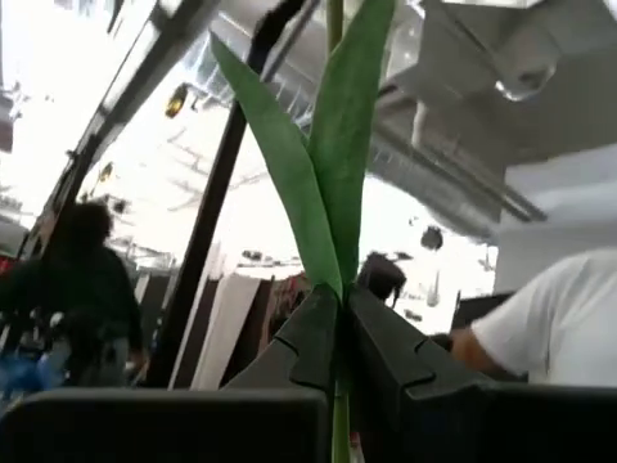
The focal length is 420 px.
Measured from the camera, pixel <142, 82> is 2.152 m away.
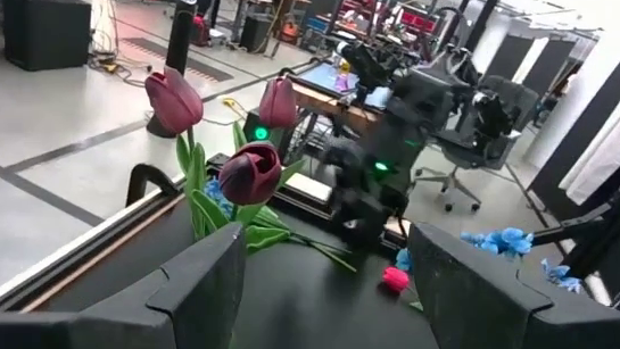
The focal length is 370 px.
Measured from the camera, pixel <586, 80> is 3.943 m away.
